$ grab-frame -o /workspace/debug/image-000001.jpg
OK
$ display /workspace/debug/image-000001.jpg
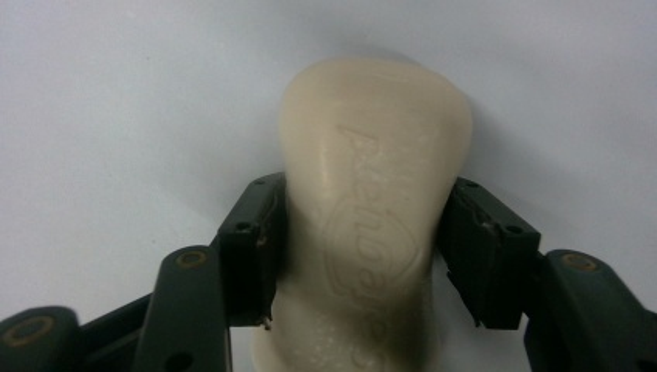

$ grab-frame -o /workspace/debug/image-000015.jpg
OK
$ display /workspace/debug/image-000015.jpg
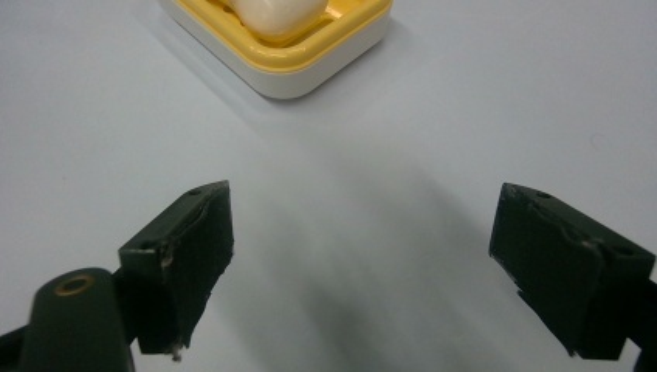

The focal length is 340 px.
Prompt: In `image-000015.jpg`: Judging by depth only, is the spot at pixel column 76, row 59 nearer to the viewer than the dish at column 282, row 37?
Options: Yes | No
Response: No

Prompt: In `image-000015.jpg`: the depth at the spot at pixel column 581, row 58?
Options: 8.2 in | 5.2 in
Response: 8.2 in

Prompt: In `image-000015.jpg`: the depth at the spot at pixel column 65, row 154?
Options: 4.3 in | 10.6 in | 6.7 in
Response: 6.7 in

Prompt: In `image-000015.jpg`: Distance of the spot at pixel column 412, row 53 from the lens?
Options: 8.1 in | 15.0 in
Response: 8.1 in

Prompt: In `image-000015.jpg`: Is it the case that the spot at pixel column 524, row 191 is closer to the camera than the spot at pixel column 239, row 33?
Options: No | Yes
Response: Yes

